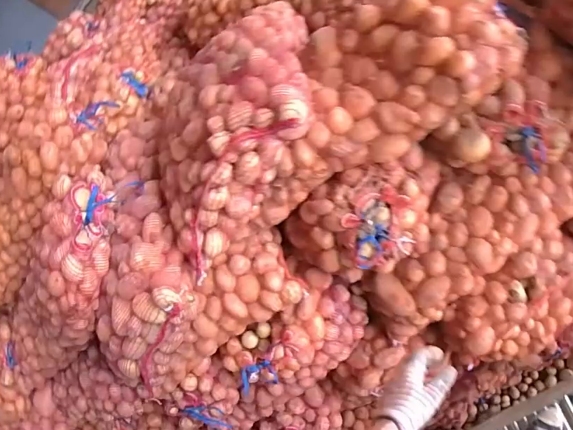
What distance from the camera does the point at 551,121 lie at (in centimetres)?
65.8

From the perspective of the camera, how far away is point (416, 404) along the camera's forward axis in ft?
1.457

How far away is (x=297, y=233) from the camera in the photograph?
3.149 ft

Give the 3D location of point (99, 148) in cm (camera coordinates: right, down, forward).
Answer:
(-51.5, -17.4, 107.1)

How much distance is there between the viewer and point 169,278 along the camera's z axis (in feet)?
2.700

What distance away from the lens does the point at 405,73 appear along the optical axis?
71.1cm

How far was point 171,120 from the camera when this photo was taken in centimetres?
96.1

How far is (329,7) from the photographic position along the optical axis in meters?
1.088

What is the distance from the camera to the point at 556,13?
645 mm

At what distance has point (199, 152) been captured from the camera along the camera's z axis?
0.819 meters
